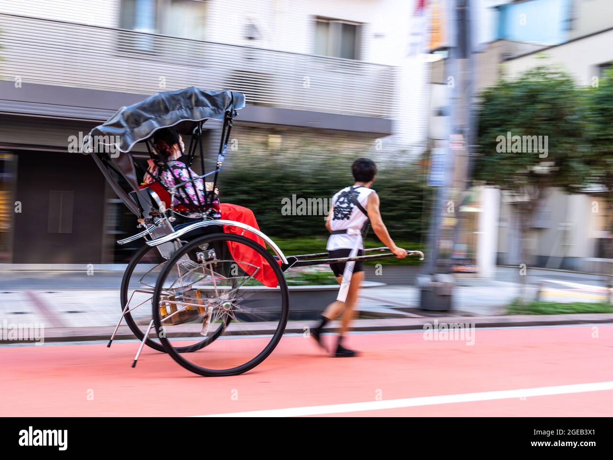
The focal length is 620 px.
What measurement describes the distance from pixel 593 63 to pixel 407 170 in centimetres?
1145

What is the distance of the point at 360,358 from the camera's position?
5984 millimetres

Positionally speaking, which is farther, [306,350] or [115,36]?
[115,36]

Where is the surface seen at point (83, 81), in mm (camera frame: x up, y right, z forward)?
(3106, -4657, 12873)

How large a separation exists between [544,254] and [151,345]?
65.2 feet

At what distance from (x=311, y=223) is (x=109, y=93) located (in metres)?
5.07

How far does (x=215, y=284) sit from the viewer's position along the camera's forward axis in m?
5.12

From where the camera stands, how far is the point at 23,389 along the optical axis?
4.52 m

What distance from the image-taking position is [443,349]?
21.8 feet

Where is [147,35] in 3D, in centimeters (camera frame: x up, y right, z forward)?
(425, -348, 1349)

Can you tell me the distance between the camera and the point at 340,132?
1516cm

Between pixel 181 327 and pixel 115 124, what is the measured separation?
1740 mm

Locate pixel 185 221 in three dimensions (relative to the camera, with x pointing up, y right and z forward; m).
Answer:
(0.07, -1.01, 5.17)

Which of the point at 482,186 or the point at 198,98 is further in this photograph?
the point at 482,186

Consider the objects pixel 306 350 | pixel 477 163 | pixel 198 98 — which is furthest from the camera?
pixel 477 163

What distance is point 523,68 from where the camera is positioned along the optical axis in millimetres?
21710

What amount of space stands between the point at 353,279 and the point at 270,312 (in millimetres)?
961

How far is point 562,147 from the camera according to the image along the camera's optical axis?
9.06 meters

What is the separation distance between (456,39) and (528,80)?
150 cm

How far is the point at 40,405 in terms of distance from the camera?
13.5 feet

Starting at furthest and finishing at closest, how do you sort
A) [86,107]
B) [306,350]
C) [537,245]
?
[537,245], [86,107], [306,350]

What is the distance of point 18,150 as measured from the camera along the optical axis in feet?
42.8

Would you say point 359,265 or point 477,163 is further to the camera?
point 477,163
